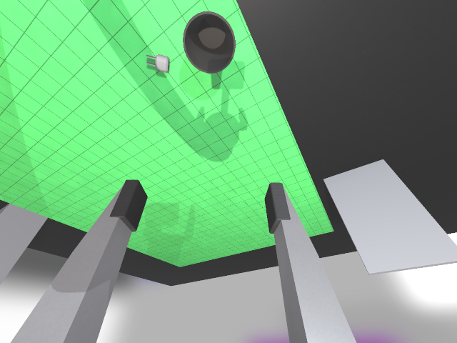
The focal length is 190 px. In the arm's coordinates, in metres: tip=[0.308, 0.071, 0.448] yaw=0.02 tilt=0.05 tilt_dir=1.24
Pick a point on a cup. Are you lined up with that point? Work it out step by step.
Cup: pixel (209, 42)
Where the gripper would land: (218, 38)
Error right in the image ≈ -0.016 m
Error up in the image ≈ -0.007 m
Image right, in the arm's axes = (cos(yaw), sin(yaw)) = (cos(0.02), sin(0.02)) = (1.000, 0.020)
Image up, in the arm's axes = (-sin(yaw), cos(yaw)) = (-0.020, 1.000)
Move = error right × image right + error up × image up = -0.016 × (1.000, 0.020) + (-0.007) × (-0.020, 1.000) = (-0.016, -0.007) m
Goal = tip + move = (0.308, 0.071) + (-0.016, -0.007) = (0.292, 0.064) m
Length of the move = √((-0.016)² + (-0.007)²) = 0.017 m
Lined up (within 0.02 m)? 0.017 < 0.02, so yes
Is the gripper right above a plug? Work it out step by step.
Plug: pixel (161, 63)
Where the gripper would land: (218, 38)
Error right in the image ≈ -0.110 m
Error up in the image ≈ -0.040 m
Image right, in the arm's axes = (cos(yaw), sin(yaw)) = (cos(0.02), sin(0.02)) = (1.000, 0.020)
Image up, in the arm's axes = (-sin(yaw), cos(yaw)) = (-0.020, 1.000)
Move = error right × image right + error up × image up = -0.110 × (1.000, 0.020) + (-0.040) × (-0.020, 1.000) = (-0.109, -0.042) m
Goal = tip + move = (0.308, 0.071) + (-0.109, -0.042) = (0.199, 0.029) m
Length of the move = √((-0.109)² + (-0.042)²) = 0.117 m
Lined up (within 0.02 m)? 0.117 ≥ 0.02, so no
